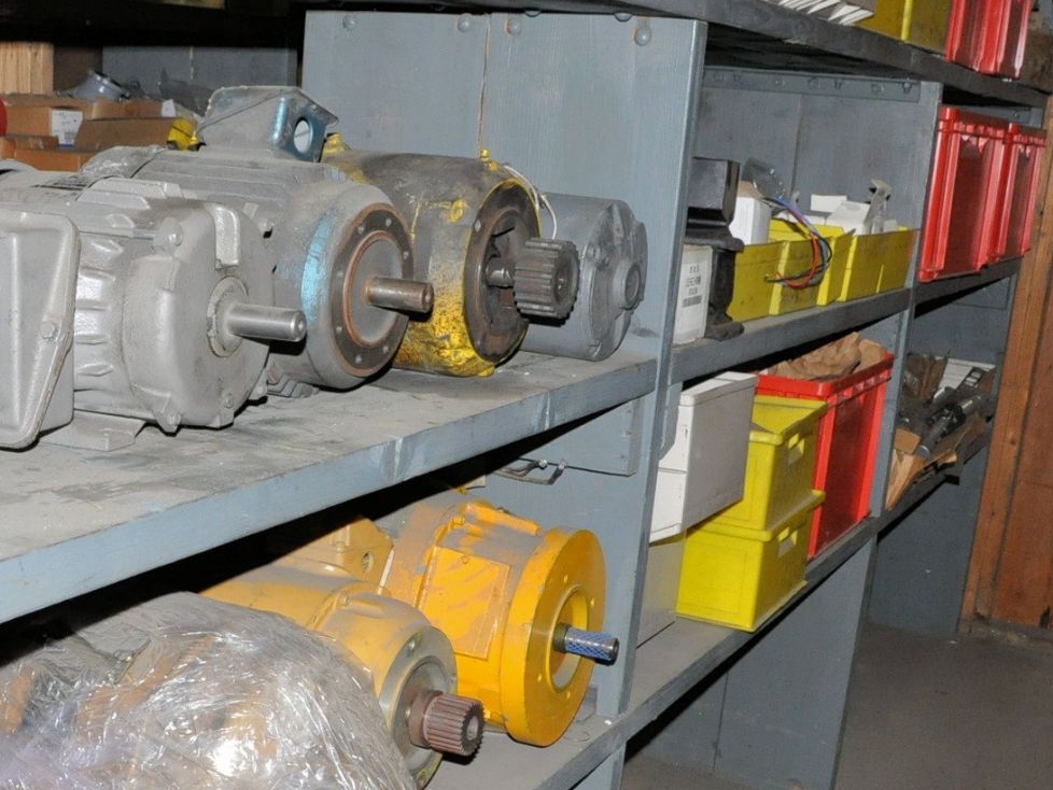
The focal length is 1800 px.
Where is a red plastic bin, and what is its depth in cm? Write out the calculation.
Position in the image: (842, 443)
Edges: (840, 537), (844, 376)
Size in the image = √((844 - 840)² + (537 - 376)²) = 161 px
True size ≈ 23.8 cm
Depth = focal length · true size / size in the image = 1800 · 23.8 / 161 = 266.1 cm
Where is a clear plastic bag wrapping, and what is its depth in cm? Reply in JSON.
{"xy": [154, 764], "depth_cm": 140.9}
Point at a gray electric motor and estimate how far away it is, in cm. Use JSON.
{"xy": [94, 295], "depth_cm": 131.6}
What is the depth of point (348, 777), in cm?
145.0
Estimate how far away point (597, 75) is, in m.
1.77
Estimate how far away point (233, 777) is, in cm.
140.8
